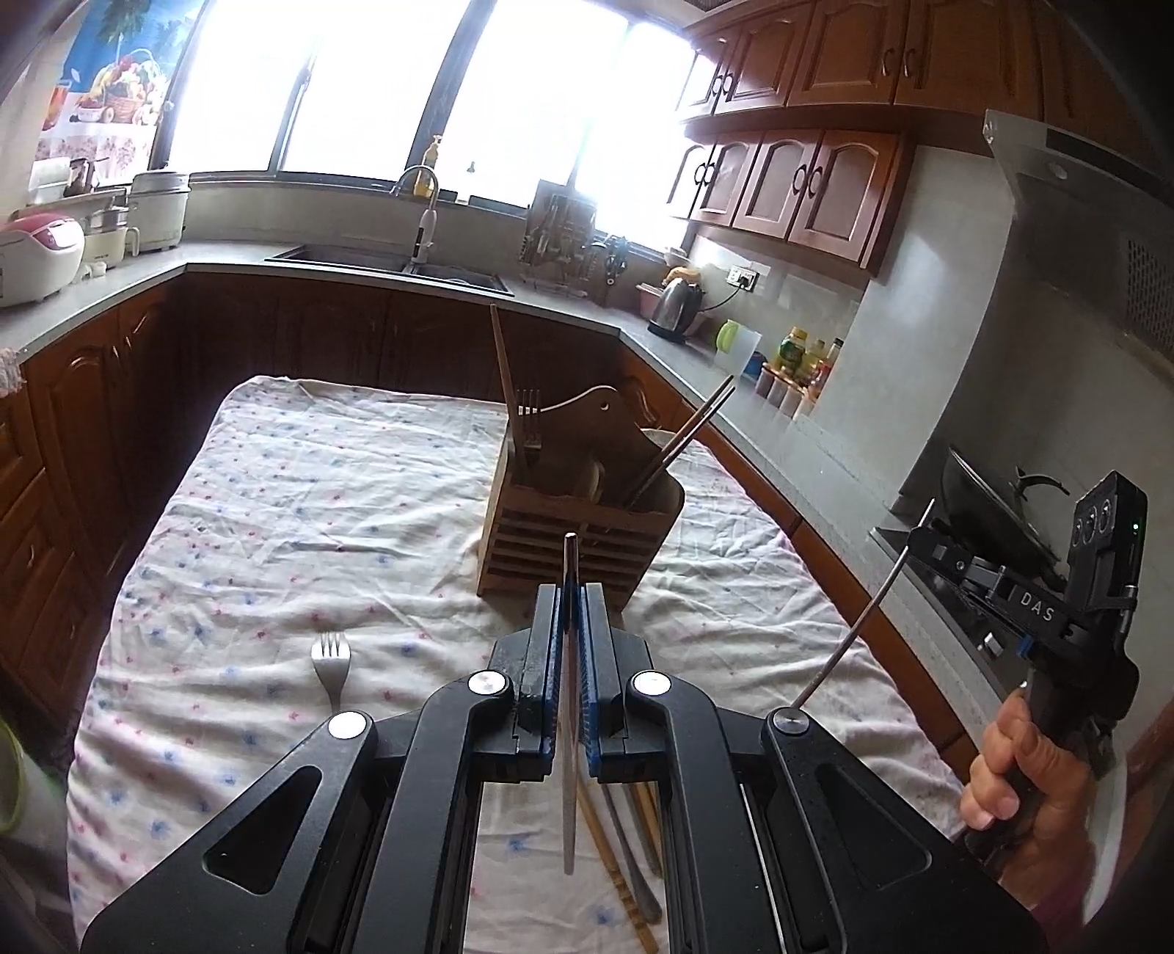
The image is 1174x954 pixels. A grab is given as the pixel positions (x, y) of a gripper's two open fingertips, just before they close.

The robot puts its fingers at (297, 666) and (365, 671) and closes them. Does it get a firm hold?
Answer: Yes

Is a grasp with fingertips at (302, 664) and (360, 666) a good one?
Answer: Yes

